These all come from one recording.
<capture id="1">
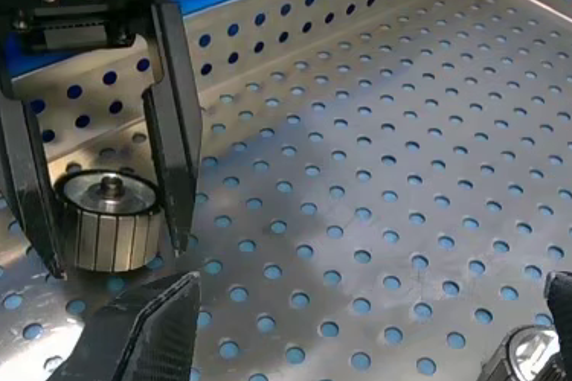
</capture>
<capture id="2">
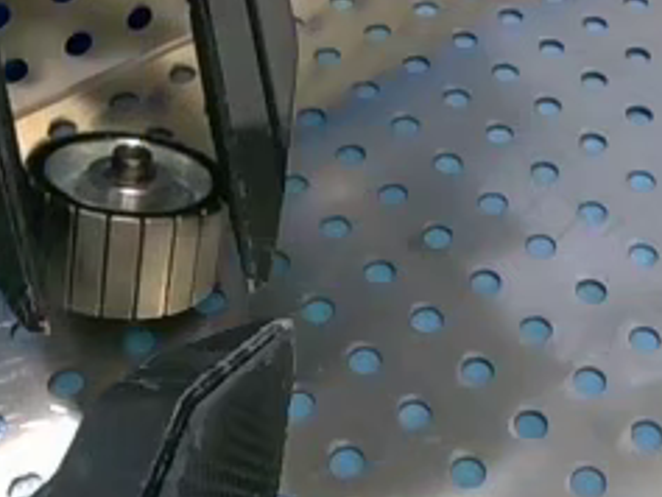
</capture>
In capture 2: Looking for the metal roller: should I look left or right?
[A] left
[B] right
A
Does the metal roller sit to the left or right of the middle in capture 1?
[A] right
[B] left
B
